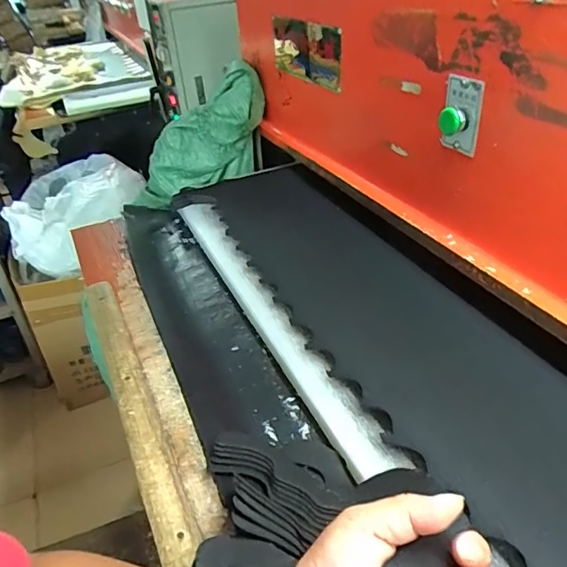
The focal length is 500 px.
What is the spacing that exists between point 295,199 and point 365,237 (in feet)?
0.64

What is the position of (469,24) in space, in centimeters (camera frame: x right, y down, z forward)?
(21.3, -29.7, 56.8)

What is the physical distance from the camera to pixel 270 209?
41.87 inches

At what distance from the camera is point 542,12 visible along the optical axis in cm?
48.8

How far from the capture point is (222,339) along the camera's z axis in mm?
749

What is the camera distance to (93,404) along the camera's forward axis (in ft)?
6.16

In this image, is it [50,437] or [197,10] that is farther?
[50,437]

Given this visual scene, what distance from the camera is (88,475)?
1.73m

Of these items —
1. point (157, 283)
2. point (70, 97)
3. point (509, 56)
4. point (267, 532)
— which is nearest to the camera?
point (267, 532)

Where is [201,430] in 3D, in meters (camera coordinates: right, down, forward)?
(-0.098, 0.177, 0.597)

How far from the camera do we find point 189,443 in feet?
1.91

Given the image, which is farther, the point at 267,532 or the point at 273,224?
the point at 273,224

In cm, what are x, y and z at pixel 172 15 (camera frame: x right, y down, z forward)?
(-26.9, -65.2, 120.9)

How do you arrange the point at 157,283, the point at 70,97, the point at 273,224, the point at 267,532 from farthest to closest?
the point at 70,97
the point at 273,224
the point at 157,283
the point at 267,532

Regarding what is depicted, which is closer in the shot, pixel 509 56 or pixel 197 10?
pixel 509 56

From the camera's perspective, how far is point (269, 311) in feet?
2.48

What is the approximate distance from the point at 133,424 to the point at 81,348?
1341 millimetres

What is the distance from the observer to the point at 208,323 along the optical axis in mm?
790

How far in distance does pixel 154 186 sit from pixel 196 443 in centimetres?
78.0

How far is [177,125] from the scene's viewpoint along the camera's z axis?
1.07m

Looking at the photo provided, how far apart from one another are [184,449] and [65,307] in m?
1.20

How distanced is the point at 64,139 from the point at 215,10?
4.568ft

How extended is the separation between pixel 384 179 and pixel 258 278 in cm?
37.7
